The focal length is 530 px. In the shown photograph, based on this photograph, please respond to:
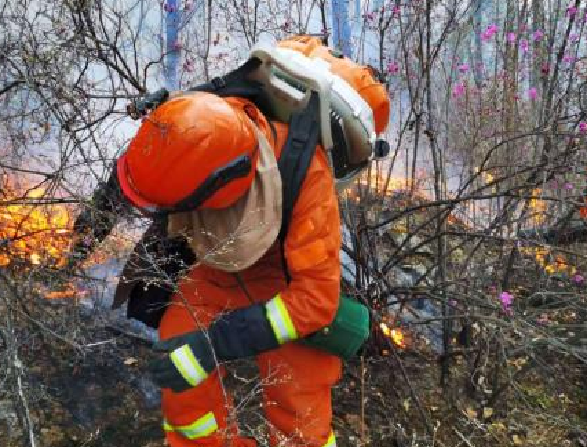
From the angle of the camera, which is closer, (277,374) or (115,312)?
(277,374)

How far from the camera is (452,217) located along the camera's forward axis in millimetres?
3989

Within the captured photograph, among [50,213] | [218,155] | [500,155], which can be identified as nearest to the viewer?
[218,155]

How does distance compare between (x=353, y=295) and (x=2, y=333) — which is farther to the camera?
(x=353, y=295)

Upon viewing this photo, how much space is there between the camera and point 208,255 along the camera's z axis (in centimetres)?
175

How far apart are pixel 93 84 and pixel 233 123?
1.50m

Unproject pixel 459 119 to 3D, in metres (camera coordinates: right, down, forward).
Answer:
(1.62, -1.03, 5.29)

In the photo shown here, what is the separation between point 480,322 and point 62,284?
206cm

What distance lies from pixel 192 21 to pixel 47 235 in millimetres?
3240

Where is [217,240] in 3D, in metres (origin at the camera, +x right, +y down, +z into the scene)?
(-0.29, 0.06, 1.97)

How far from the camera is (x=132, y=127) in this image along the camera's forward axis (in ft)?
11.4

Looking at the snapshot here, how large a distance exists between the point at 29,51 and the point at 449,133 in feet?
12.7

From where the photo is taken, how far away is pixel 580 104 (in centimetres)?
316

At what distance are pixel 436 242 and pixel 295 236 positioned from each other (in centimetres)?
203

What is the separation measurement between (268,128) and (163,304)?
89cm

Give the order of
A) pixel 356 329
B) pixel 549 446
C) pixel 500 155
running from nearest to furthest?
pixel 356 329 → pixel 549 446 → pixel 500 155

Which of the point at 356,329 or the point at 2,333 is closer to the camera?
the point at 2,333

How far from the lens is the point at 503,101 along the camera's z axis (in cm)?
506

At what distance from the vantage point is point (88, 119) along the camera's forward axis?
108 inches

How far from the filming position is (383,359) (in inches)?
129

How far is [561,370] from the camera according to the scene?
313cm

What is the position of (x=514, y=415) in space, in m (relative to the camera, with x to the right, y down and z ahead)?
(1.40, 1.22, 3.51)

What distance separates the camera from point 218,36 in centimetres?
437
